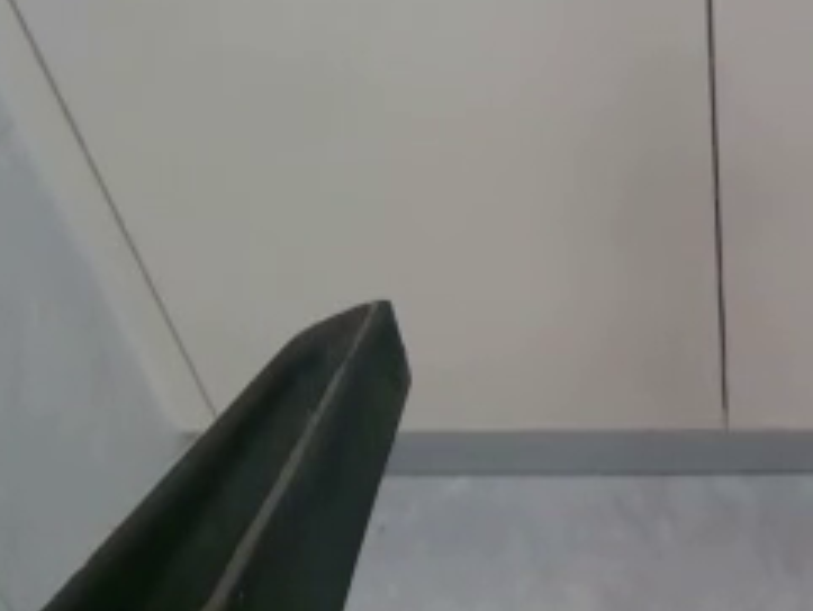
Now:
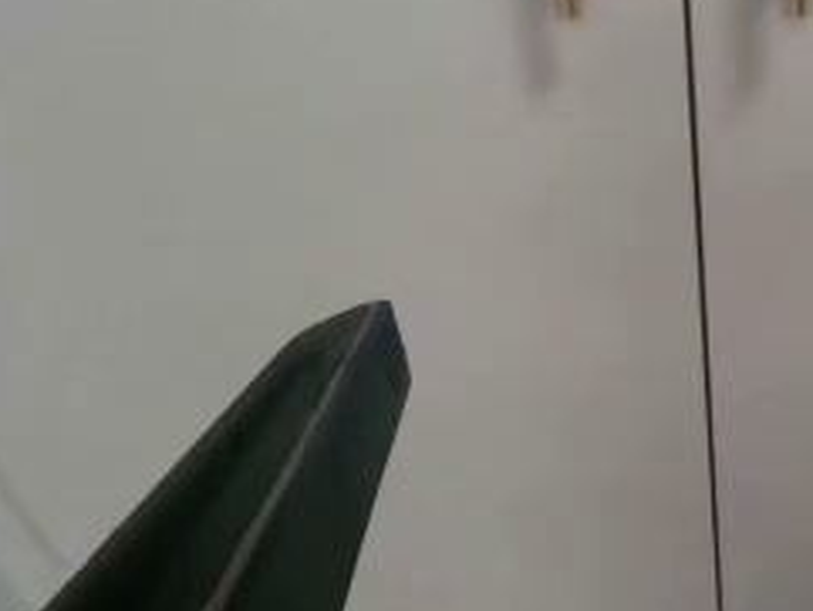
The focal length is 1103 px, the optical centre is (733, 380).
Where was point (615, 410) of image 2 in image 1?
[641, 179]
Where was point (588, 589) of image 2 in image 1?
[614, 359]
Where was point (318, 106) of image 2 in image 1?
out of view
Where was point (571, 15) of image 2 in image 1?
out of view
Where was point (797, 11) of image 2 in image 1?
out of view
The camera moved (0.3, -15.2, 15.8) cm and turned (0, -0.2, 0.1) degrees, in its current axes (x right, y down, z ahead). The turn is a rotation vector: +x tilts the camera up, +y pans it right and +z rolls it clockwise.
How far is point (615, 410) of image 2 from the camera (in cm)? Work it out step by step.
Match in image 1: (641, 179)
Lens distortion: small
With the camera's turn undone = (641, 179) rotated by (0, 0.2, -0.1) degrees = (645, 179)
Parallax in y = 179 - 410 = -231 px
Pixels from centre = 179 - 380 = -201 px
Depth = (focal length · move down - pixels from centre · move ahead) / parallax = (1103 · (-15.2) - (-201) · 15.8) / (-231) = (-16765.6 - (-3175.8)) / (-231) = -13589.8 / (-231) = 58.8 cm
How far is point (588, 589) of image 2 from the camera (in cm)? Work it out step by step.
Match in image 1: (614, 359)
Lens distortion: small
With the camera's turn undone = (614, 359) rotated by (0, 0.2, -0.1) degrees = (618, 359)
Parallax in y = 359 - 589 = -230 px
Pixels from centre = 359 - 380 = -21 px
Depth = (focal length · move down - pixels from centre · move ahead) / parallax = (1103 · (-15.2) - (-21) · 15.8) / (-230) = (-16765.6 - (-331.8)) / (-230) = -16433.8 / (-230) = 71.5 cm
